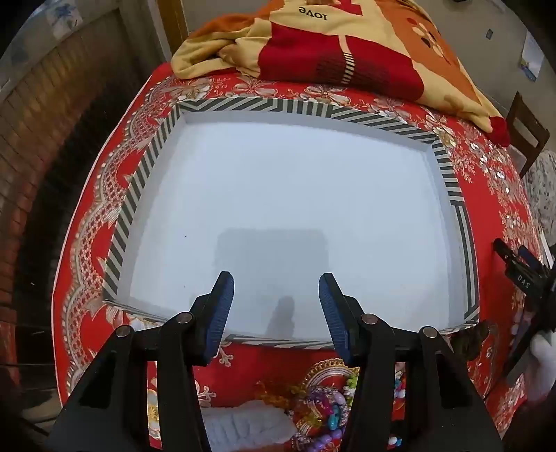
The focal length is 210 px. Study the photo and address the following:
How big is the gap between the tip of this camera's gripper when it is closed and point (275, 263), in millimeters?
43

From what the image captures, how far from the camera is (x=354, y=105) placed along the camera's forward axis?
0.847 feet

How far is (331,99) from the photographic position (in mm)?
260

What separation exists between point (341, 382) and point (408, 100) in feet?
1.365

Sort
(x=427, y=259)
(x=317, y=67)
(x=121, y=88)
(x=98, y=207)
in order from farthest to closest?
(x=121, y=88) → (x=317, y=67) → (x=98, y=207) → (x=427, y=259)

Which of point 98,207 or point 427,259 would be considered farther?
point 98,207

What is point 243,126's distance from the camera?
0.230 meters

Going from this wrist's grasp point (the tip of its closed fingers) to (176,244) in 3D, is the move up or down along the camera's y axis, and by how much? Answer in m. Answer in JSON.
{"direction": "up", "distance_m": 0.020}

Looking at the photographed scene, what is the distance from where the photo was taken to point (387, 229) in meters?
0.185

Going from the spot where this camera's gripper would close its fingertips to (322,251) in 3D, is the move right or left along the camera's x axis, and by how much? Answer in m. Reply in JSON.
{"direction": "right", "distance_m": 0.040}

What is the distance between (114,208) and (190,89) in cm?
22.1

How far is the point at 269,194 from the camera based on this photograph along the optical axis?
0.197 meters

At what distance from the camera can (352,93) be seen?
27.0cm

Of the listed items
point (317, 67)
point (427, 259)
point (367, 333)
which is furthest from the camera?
point (317, 67)

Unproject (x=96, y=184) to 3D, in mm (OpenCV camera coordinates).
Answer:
(-238, -58, 208)

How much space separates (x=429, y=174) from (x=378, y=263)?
0.489 ft

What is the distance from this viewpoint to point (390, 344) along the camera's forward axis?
6.0cm

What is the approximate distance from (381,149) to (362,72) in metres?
0.140

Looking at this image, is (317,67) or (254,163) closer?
(254,163)

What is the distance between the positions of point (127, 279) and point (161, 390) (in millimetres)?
151

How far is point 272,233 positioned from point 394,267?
0.116 m

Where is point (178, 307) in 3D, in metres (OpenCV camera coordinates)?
(-0.081, 0.067, 0.157)

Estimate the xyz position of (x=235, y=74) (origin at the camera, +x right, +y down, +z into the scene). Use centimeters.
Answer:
(-6.6, -25.5, 28.6)

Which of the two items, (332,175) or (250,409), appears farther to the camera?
(332,175)

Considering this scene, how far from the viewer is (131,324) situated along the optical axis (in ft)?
0.492

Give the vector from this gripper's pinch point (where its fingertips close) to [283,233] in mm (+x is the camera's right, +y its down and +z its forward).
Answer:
(7, -30, 52)

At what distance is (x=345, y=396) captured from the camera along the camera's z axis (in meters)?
0.124
